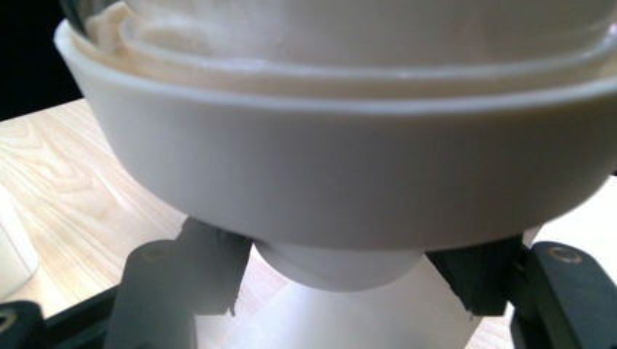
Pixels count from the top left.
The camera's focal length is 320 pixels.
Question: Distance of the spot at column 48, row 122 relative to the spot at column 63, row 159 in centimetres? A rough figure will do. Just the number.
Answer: 12

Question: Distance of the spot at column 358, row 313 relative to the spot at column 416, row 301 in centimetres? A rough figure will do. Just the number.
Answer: 4

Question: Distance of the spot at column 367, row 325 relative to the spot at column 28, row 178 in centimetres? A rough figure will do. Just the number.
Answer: 36

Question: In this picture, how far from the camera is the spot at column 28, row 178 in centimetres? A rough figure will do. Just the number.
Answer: 32

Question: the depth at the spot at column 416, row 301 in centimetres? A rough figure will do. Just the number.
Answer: 20

